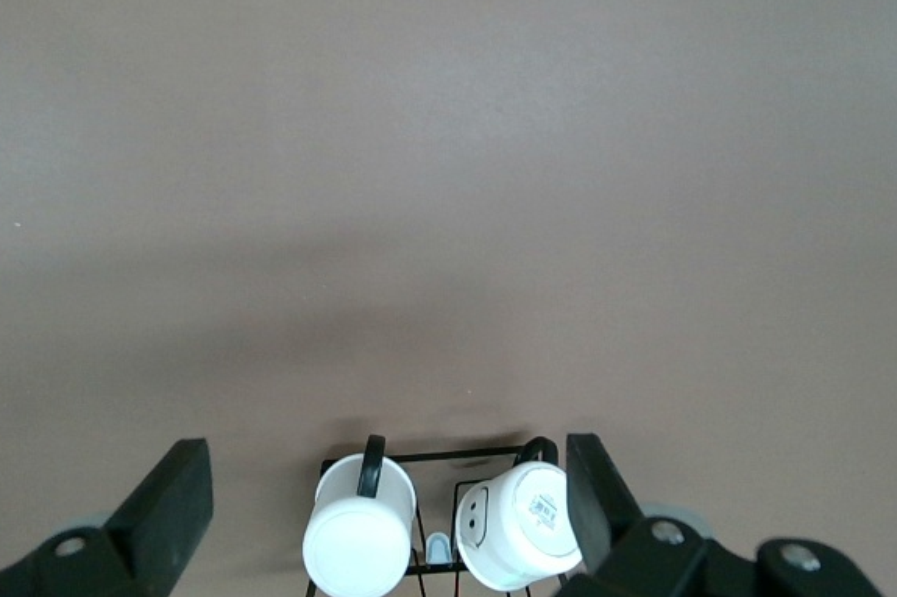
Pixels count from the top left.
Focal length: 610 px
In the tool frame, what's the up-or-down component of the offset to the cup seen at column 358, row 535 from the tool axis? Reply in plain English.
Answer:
The gripper's vertical error to the cup seen at column 358, row 535, expressed in its own frame, is 222 mm down.
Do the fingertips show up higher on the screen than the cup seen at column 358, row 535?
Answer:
Yes.
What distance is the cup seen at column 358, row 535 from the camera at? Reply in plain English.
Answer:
The cup seen at column 358, row 535 appears at a camera distance of 479 mm.
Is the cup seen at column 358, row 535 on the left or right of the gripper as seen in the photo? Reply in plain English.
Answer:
To center on the cup seen at column 358, row 535, the arm must translate left.
